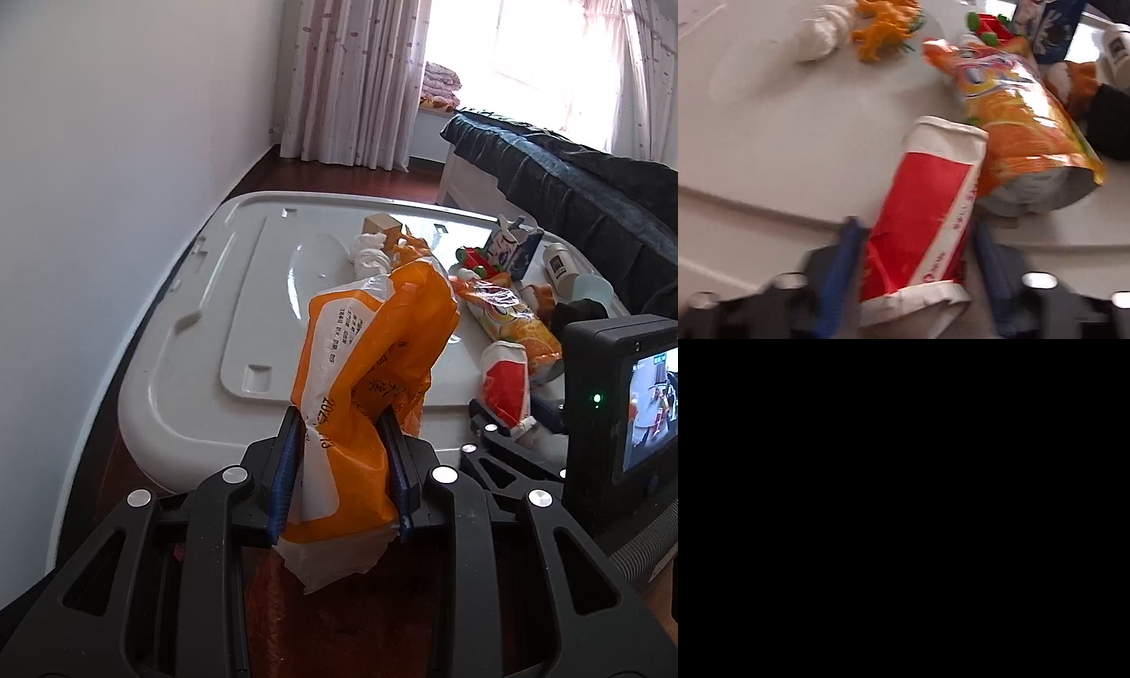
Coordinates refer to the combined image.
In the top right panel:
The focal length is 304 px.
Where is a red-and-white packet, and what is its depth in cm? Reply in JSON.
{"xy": [923, 224], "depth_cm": 9.7}
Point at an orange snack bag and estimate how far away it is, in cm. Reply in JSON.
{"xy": [1028, 125], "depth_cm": 12.7}
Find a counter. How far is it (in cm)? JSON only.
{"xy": [727, 125], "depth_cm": 15.6}
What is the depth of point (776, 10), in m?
0.269
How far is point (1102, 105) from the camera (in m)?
0.171
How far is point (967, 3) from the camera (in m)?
0.327
